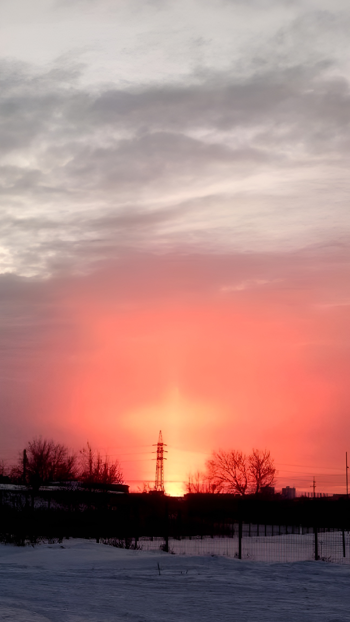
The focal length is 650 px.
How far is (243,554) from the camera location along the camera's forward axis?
25346 mm

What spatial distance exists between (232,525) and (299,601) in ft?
124

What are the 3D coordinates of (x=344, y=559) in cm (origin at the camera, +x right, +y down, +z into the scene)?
(617, 906, 2394)

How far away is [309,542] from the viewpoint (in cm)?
3348

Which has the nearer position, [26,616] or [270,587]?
[26,616]

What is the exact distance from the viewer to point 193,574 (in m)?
17.9

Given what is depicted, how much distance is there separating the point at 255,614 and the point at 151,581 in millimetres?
5313

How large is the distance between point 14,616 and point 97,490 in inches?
1874

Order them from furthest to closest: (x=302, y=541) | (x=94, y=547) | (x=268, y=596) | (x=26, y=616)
(x=302, y=541), (x=94, y=547), (x=268, y=596), (x=26, y=616)

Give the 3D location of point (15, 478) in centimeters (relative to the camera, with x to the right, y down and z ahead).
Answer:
(-1918, 2025, 7871)

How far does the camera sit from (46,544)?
25.3 m

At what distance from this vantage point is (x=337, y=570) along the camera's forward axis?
63.7 ft

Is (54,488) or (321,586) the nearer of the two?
(321,586)

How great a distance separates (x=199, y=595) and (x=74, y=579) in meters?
3.90

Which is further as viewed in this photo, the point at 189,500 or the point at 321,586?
the point at 189,500

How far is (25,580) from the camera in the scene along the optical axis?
1623 cm

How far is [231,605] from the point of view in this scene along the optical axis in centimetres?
1301

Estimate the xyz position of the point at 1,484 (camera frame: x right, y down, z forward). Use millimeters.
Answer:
(-13959, 14004, 52637)

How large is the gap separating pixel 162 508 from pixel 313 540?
33.9 feet

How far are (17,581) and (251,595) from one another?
582 centimetres

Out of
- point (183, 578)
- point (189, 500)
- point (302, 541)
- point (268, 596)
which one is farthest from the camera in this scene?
point (189, 500)

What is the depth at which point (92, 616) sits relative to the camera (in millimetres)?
11557

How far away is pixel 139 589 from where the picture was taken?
1514cm
